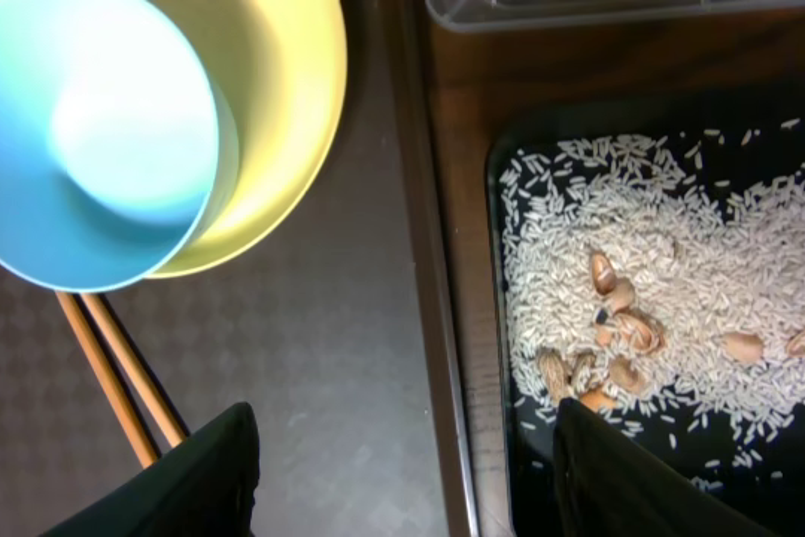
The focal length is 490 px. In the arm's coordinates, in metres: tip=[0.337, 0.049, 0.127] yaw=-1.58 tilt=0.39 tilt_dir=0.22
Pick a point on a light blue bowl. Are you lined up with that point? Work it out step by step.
Light blue bowl: at (78, 118)
Where the gripper would land: (424, 325)
Gap right in the picture ≈ -0.169 m
Gap up in the picture ≈ 0.098 m
Picture right, in the arm's axes = (cos(yaw), sin(yaw)) = (cos(-1.58), sin(-1.58)) = (-0.009, -1.000)
Picture up, in the arm's axes = (-sin(yaw), cos(yaw)) = (1.000, -0.009)
Move = gap right × picture right + gap up × picture up = -0.169 × (-0.009, -1.000) + 0.098 × (1.000, -0.009) = (0.100, 0.168) m
Target = tip + move = (0.337, 0.049) + (0.100, 0.168) = (0.437, 0.217) m
Length of the move = √(0.100² + 0.168²) = 0.196 m
Lined up (within 0.02 m)? 0.196 ≥ 0.02, so no
